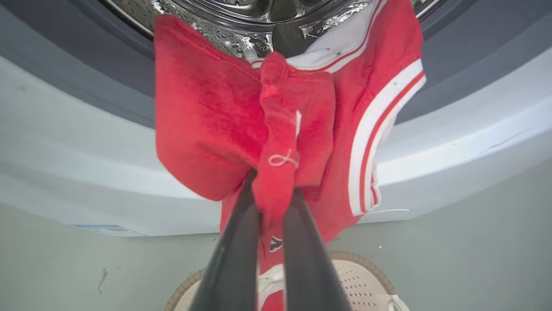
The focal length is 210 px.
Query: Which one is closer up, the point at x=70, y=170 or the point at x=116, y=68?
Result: the point at x=116, y=68
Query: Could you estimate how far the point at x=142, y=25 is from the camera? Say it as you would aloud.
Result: eighteen centimetres
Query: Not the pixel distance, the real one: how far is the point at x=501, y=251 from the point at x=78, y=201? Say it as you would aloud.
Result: seventy-eight centimetres
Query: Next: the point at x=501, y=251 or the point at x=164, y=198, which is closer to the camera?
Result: the point at x=164, y=198
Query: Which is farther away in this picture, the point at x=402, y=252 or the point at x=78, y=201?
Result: the point at x=402, y=252
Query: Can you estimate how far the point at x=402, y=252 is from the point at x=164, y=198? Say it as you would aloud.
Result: forty-seven centimetres
